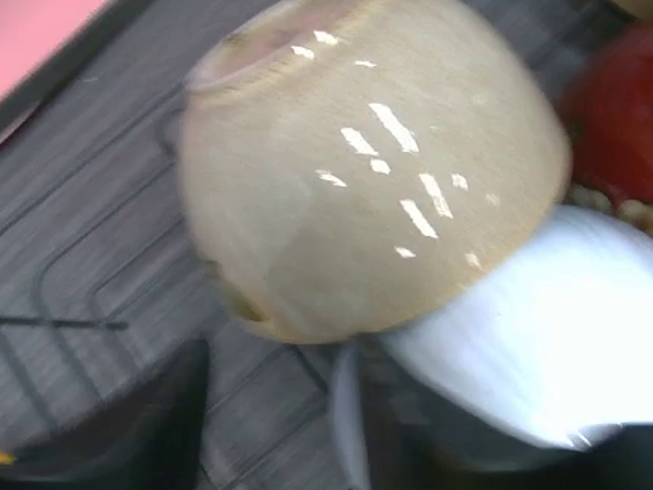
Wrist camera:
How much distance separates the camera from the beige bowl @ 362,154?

134 mm

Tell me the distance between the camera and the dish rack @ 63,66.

293 mm

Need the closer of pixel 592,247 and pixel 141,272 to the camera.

pixel 592,247

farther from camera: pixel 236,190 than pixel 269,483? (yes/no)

no

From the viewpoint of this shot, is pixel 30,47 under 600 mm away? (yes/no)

yes

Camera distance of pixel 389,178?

134 mm

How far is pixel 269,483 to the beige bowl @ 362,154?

170 mm

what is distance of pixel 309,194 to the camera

136 mm

